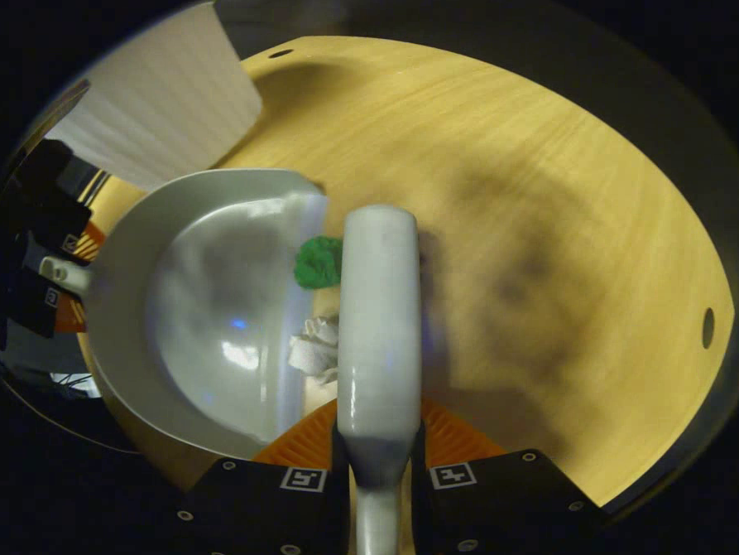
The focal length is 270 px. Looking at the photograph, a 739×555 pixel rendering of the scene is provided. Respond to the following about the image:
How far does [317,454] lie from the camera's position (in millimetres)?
70

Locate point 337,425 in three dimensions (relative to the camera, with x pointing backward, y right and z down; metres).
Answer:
(-0.090, -0.013, 0.066)

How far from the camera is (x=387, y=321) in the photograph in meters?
0.094

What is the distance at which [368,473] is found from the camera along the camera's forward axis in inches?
3.19

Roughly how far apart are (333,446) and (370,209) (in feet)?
0.346

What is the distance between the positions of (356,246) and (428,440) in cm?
8.9

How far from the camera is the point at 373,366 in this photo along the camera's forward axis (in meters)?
0.090

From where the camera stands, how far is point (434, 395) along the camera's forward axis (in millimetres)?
136

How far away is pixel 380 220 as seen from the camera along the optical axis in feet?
0.343

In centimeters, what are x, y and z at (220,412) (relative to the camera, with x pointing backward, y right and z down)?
(-15.2, -11.3, 11.4)

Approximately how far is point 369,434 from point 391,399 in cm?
1.8

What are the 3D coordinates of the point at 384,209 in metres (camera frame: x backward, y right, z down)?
(-0.107, 0.006, -0.032)

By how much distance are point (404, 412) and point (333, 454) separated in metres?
0.032

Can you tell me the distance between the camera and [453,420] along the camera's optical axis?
90 millimetres

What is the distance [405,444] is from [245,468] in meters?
0.060

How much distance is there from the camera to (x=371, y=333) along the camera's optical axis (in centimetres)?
9.3

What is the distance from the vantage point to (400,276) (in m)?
0.100
